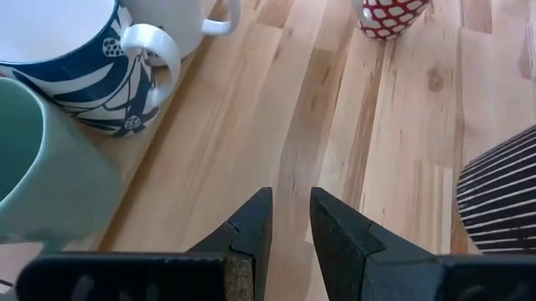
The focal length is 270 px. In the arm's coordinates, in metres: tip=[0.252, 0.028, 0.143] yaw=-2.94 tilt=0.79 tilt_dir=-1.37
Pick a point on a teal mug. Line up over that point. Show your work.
Teal mug: at (60, 182)
Going straight down, the gripper lands at: (281, 246)
Offset right in the picture: about -0.125 m
Offset up in the picture: about 0.019 m
Picture right, in the arm's axes = (cos(yaw), sin(yaw)) = (cos(-2.94), sin(-2.94)) = (-0.980, -0.200)
Picture up, in the arm's axes = (-sin(yaw), cos(yaw)) = (0.200, -0.980)
Move = offset right * picture right + offset up * picture up = -0.125 * (-0.980, -0.200) + 0.019 * (0.200, -0.980) = (0.126, 0.006) m
Target = tip + move = (0.252, 0.028) + (0.126, 0.006) = (0.378, 0.034) m
Length of the move = sqrt(0.126^2 + 0.006^2) = 0.126 m
Lined up before the move (within 0.02 m)? 0.126 >= 0.02, so no
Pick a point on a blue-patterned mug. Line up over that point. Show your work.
Blue-patterned mug: at (73, 43)
Going straight down, the gripper lands at: (281, 246)
Offset right in the picture: about -0.118 m
Offset up in the picture: about 0.088 m
Picture right, in the arm's axes = (cos(yaw), sin(yaw)) = (cos(-2.94), sin(-2.94)) = (-0.980, -0.200)
Picture up, in the arm's axes = (-sin(yaw), cos(yaw)) = (0.200, -0.980)
Move = offset right * picture right + offset up * picture up = -0.118 * (-0.980, -0.200) + 0.088 * (0.200, -0.980) = (0.133, -0.063) m
Target = tip + move = (0.252, 0.028) + (0.133, -0.063) = (0.385, -0.035) m
Length of the move = sqrt(0.133^2 + (-0.063)^2) = 0.147 m
Lined up before the move (within 0.02 m)? 0.147 >= 0.02, so no
